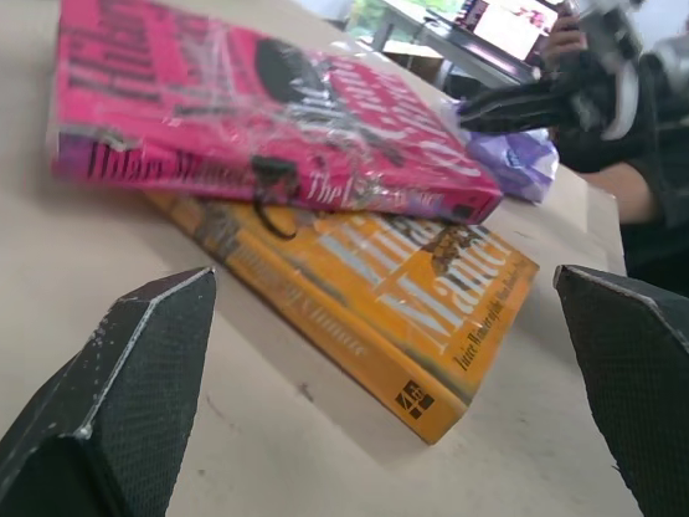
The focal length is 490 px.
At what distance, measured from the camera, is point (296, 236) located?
8.56 inches

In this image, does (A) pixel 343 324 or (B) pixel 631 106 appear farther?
(B) pixel 631 106

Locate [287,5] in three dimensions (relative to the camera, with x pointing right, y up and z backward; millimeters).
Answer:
(-81, 362, -691)

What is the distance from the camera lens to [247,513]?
14.3 centimetres

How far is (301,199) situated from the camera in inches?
9.08

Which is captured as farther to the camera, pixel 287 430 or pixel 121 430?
pixel 287 430

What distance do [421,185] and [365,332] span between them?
0.106 metres

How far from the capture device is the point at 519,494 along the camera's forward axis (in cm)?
19.6

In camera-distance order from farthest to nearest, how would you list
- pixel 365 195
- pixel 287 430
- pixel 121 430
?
pixel 365 195 → pixel 287 430 → pixel 121 430

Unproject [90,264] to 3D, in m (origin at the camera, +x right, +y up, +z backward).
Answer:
(-0.098, -0.002, -0.187)

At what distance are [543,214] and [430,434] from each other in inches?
14.08

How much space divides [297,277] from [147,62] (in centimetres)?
13.5

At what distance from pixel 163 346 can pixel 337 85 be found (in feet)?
0.929

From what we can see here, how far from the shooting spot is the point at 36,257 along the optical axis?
0.178 m

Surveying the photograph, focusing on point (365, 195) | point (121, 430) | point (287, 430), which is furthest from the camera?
point (365, 195)

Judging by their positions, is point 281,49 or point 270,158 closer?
point 270,158

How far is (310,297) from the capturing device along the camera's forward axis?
0.198 m

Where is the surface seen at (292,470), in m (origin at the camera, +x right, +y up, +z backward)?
(-0.017, -0.069, -0.161)

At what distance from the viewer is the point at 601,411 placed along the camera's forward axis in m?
0.085

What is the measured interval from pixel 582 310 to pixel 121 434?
0.079 m

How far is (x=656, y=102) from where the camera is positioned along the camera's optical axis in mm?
311

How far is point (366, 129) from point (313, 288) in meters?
0.128

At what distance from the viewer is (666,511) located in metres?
0.068
